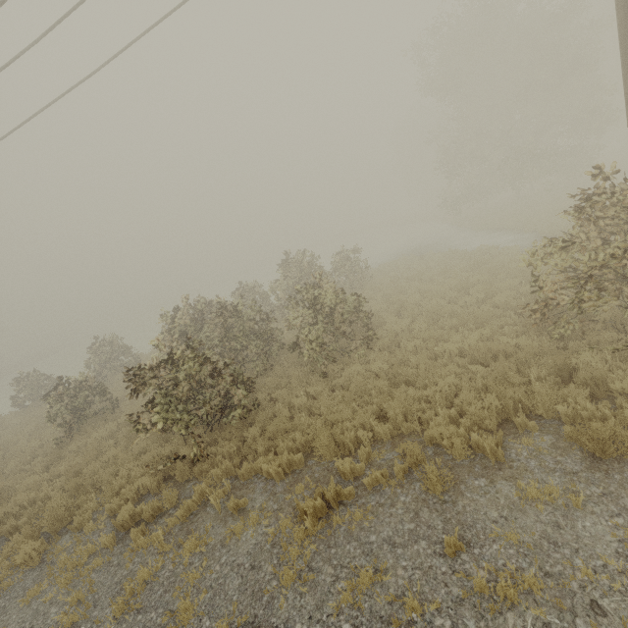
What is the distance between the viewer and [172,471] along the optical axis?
27.7ft

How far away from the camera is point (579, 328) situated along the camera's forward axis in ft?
24.9

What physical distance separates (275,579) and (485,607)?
2804 millimetres

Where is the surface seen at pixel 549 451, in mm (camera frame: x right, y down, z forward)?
(3767, 2200, 5012)

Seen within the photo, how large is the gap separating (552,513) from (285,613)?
3798mm

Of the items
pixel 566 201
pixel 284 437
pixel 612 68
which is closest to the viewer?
pixel 284 437

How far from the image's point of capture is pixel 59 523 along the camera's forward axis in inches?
298

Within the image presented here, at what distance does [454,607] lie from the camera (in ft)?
11.9

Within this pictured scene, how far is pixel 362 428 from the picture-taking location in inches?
284

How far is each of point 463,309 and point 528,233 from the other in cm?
1232

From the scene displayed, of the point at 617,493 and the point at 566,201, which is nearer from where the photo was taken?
the point at 617,493

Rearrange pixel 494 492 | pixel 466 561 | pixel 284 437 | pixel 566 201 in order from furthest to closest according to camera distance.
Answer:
pixel 566 201 → pixel 284 437 → pixel 494 492 → pixel 466 561

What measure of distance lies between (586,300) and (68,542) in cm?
1219

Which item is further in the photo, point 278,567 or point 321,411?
point 321,411

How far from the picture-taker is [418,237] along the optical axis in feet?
109

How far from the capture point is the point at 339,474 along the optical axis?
241 inches

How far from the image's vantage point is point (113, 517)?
7.30 m

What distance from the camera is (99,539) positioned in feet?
21.9

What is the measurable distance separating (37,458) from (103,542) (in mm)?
8393

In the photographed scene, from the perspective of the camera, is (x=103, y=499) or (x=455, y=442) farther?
(x=103, y=499)

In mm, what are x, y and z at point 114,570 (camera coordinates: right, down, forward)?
(-3714, 4772, 5840)
